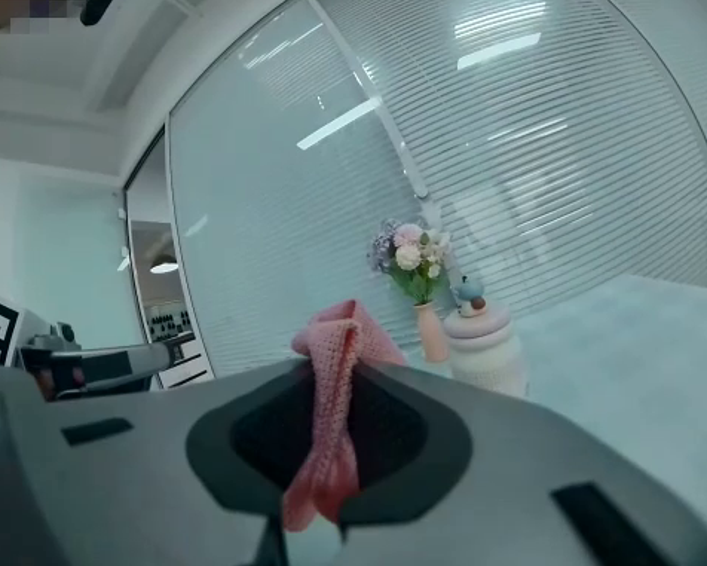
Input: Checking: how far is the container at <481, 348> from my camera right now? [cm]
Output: About 18.6 cm.
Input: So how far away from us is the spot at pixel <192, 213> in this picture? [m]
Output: About 0.875 m.
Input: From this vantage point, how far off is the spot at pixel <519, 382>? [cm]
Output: About 18.4 cm.
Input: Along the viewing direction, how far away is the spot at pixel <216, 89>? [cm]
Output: About 74.1 cm.
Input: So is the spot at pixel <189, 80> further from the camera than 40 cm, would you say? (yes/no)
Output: Yes.
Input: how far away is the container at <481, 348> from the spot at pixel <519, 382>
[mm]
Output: About 58 mm.
